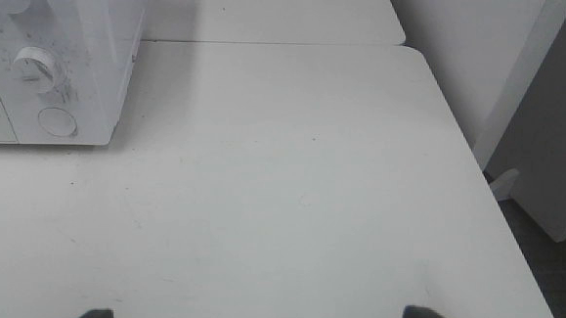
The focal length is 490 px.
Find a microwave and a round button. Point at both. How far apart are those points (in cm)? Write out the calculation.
Microwave: at (38, 68), depth ≈ 42.6 cm
Round button: at (56, 121), depth ≈ 48.8 cm
Gap in the image plane ≈ 3.5 cm
Depth gap = 48.8 − 42.6 = 6.2 cm
Distance = √(gap in the image plane² + depth gap²) = √(3.5² + 6.2²) = 7.1 cm
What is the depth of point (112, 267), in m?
0.432
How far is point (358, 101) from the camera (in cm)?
61.7
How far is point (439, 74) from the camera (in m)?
0.689
